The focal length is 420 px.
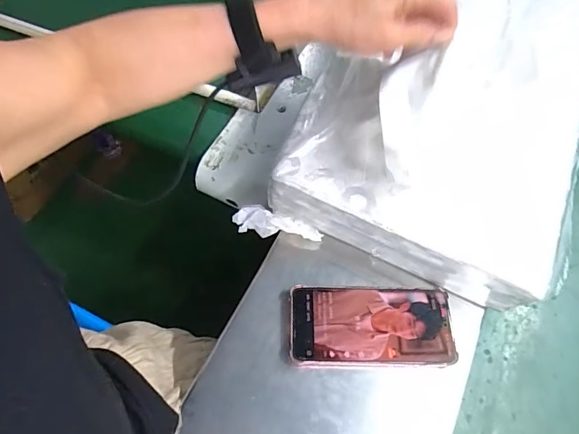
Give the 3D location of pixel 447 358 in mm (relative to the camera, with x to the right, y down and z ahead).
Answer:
(155, 139, 409)

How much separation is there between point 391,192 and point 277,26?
0.202m

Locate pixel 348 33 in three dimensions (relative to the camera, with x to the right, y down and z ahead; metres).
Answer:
(0.045, -0.141, 0.322)

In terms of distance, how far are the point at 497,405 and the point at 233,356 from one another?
27.2cm

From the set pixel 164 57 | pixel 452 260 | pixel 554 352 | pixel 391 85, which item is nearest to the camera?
pixel 164 57

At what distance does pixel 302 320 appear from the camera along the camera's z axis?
0.419m

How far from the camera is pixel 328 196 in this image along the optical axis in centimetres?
42.9

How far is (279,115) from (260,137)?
0.054 metres

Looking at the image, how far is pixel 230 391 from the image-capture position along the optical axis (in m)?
0.398

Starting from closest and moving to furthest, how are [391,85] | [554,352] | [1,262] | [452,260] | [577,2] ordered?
[1,262] → [391,85] → [452,260] → [554,352] → [577,2]

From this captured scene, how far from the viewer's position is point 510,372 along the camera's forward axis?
443mm

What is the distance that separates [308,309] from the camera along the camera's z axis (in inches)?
16.73

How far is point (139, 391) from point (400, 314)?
10.28 inches

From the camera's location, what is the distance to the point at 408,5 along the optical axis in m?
0.319

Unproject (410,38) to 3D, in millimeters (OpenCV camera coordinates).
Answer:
(98, -145, 340)

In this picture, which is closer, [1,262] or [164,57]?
[1,262]

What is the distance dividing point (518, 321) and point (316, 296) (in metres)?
0.234

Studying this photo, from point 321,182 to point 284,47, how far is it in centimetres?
14.2

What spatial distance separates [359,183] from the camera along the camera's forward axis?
43.6cm

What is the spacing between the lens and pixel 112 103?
0.337 m

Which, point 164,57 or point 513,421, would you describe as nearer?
point 164,57

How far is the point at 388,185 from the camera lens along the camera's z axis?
43.5 centimetres

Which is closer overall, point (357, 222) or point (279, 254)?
point (357, 222)
